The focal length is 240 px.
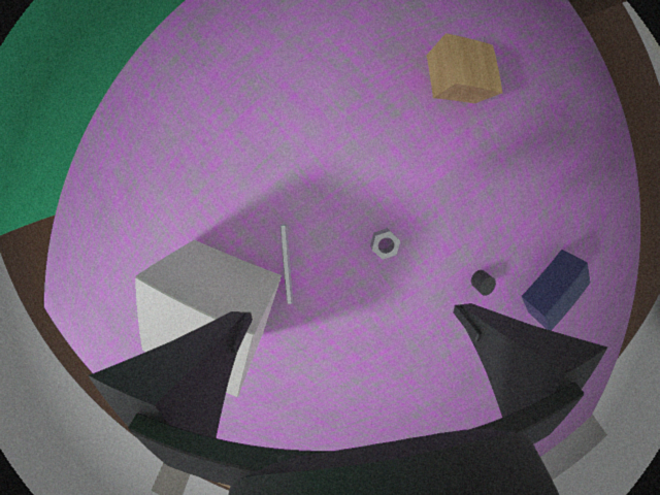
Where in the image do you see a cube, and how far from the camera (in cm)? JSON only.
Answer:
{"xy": [463, 69], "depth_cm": 10.6}

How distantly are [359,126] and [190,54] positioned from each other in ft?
0.533

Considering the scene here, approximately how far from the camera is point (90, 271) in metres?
0.202

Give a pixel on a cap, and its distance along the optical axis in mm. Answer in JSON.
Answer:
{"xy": [483, 283], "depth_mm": 175}

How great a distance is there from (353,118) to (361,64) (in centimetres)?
4.5

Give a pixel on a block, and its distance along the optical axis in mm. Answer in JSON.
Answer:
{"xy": [557, 289], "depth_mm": 160}

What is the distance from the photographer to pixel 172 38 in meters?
0.125

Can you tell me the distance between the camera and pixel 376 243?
0.568ft

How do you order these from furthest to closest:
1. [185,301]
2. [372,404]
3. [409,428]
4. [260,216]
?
[409,428], [372,404], [260,216], [185,301]

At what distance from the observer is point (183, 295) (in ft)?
0.396

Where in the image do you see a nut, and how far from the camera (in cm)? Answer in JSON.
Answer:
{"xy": [388, 250], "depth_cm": 18.0}

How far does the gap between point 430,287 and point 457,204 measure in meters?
0.074

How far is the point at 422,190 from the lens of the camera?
0.170 meters

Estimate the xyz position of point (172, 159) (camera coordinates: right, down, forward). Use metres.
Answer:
(-0.133, -0.075, 0.163)

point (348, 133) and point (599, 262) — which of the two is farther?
point (599, 262)

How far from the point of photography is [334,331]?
21.1 centimetres

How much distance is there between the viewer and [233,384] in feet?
0.445

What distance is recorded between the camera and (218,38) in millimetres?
130

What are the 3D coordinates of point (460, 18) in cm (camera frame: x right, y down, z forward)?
(11.3, -19.9, 11.7)

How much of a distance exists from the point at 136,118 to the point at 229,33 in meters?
0.114

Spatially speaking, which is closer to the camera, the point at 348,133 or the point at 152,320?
the point at 152,320

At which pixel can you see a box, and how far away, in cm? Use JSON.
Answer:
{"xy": [202, 298], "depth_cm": 12.7}
